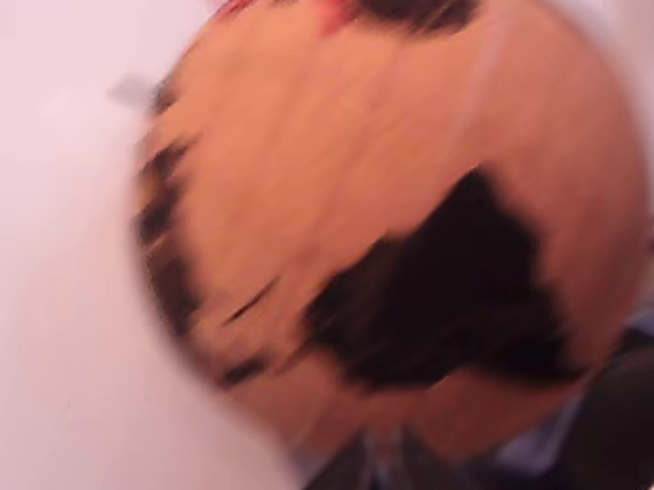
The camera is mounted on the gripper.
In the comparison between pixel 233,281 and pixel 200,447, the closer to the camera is pixel 233,281.
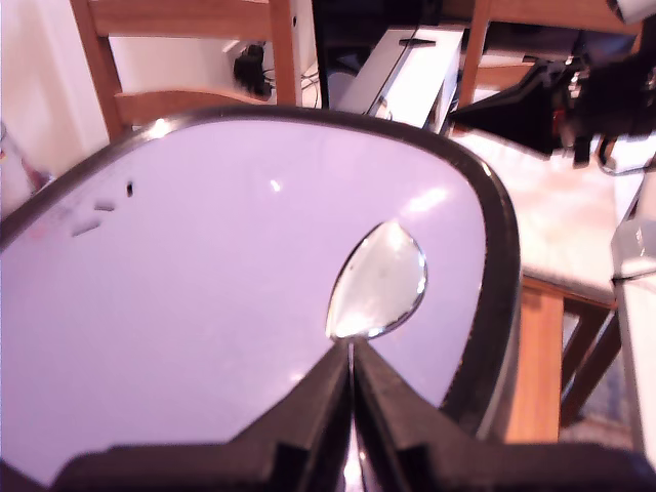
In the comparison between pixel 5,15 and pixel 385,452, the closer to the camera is pixel 385,452.
